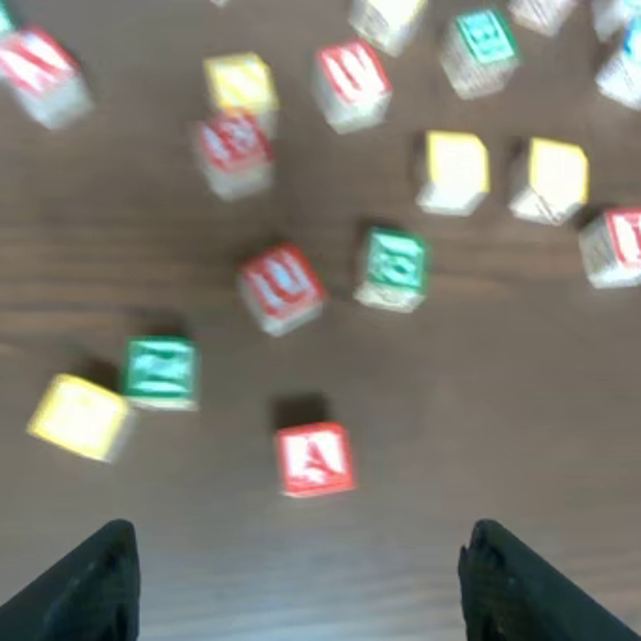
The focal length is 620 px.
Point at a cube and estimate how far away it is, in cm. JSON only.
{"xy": [312, 445], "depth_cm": 28.5}
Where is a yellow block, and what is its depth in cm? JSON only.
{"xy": [80, 415], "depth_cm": 27.7}
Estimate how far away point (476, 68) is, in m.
0.354
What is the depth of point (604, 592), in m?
0.310
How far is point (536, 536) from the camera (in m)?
0.314
